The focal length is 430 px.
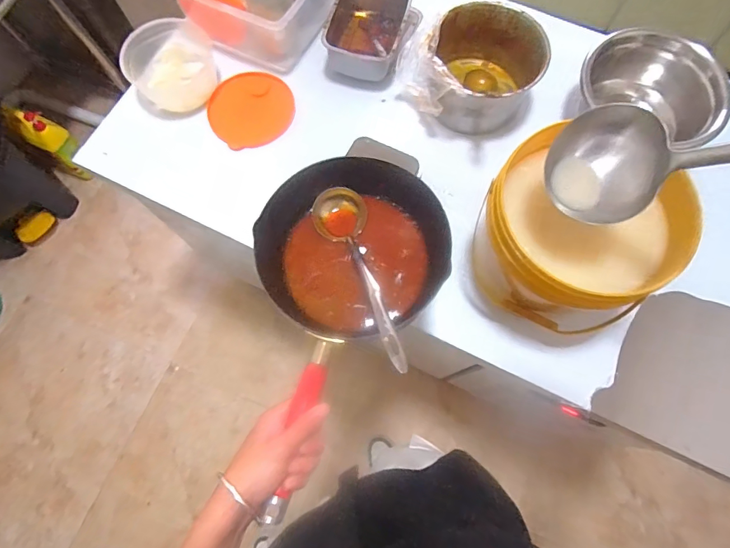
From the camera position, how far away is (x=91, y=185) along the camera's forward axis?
1.661 metres

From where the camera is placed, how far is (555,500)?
3.926 ft

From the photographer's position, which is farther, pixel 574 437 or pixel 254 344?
pixel 254 344

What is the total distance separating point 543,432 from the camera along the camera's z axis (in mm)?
1234

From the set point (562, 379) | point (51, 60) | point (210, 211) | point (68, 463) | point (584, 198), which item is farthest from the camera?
point (51, 60)

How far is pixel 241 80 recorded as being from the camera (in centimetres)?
79.8

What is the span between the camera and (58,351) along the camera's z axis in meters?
1.415

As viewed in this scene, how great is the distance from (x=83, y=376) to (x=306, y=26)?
1279mm

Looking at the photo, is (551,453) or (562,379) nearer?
(562,379)

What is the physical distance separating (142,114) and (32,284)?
1.104 m

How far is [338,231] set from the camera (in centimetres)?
56.5

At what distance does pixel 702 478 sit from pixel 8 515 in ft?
7.235

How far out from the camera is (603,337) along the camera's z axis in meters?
0.650

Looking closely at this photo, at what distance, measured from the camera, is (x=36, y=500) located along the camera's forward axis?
132.0 cm

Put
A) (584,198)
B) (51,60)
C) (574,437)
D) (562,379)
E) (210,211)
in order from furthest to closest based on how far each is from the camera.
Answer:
(51,60), (574,437), (210,211), (562,379), (584,198)

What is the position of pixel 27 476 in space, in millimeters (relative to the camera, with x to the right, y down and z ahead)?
(-1058, 634, 1340)

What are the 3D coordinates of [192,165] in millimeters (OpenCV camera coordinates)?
(-309, -194, 765)

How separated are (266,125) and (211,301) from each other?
2.911ft

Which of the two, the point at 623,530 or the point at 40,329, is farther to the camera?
the point at 40,329

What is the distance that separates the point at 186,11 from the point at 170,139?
285 millimetres

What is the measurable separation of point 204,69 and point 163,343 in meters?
0.993

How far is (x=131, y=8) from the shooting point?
50.10 inches

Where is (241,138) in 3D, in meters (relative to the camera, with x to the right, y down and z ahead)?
(-0.228, -0.249, 0.789)
